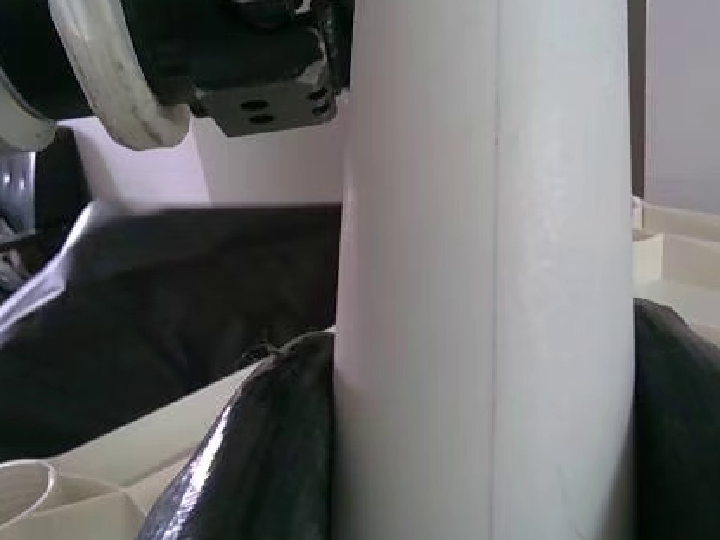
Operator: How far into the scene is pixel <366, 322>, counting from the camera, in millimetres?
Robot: 73 millimetres
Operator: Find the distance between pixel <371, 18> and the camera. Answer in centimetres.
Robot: 7.8 centimetres
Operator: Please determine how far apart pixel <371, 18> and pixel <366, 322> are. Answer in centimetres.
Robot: 3.4 centimetres
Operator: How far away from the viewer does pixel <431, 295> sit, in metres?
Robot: 0.068 metres
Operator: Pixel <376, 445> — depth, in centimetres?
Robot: 6.9 centimetres
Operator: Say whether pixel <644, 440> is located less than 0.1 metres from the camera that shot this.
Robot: Yes
